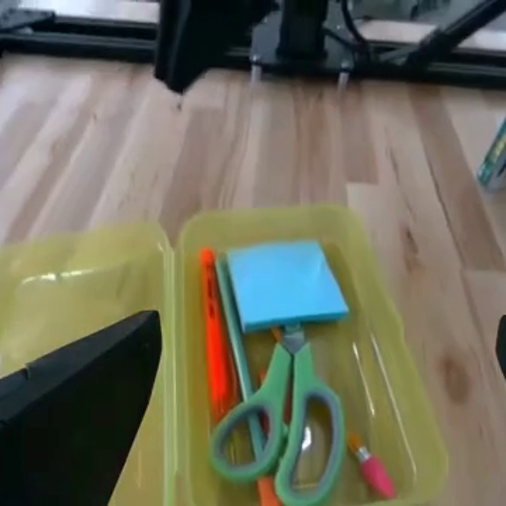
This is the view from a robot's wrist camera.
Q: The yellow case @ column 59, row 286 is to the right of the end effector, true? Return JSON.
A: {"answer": false}
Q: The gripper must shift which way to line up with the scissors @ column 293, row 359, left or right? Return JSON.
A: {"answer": "left"}
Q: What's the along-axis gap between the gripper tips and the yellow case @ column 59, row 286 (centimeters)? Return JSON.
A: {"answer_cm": 21.3}
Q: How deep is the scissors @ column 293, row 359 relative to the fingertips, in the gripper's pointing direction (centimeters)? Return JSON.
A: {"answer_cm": 15.9}
